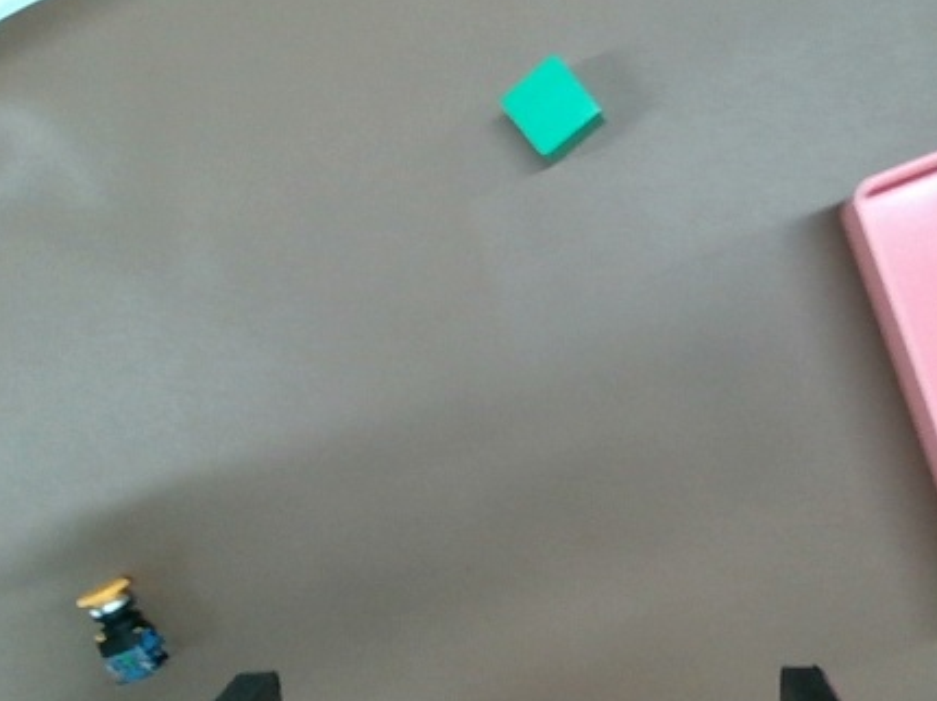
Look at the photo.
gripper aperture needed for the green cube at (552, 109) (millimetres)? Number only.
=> 48
